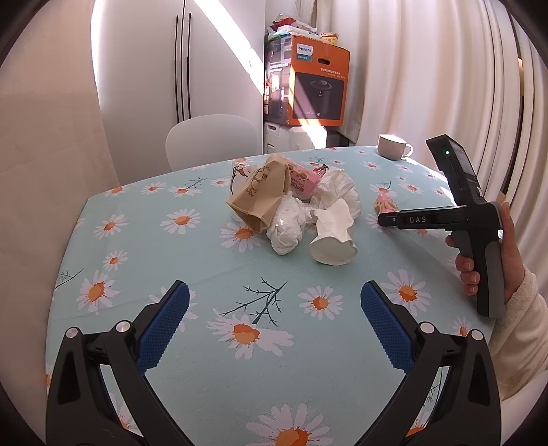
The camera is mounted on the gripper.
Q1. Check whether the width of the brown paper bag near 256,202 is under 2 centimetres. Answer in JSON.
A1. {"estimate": false}

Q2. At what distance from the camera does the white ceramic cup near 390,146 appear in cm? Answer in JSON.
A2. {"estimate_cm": 56.6}

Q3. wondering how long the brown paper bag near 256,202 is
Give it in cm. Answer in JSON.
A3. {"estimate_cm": 7.9}

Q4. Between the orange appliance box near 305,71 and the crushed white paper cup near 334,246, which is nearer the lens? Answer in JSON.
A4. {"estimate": "crushed white paper cup"}

